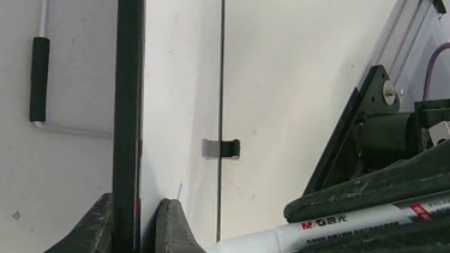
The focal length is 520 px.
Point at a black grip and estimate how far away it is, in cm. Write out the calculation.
Position in the image: (40, 42)
Opposite edges: (37, 120), (41, 38)
Size in the image = √((41 - 37)² + (120 - 38)²) = 82 px
Physical size ≈ 5.2 cm
Depth = focal length · physical size / size in the image = 520 · 5.2 / 82 = 33.0 cm
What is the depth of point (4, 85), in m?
0.311
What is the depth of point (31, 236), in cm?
32.0
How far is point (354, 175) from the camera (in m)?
0.567
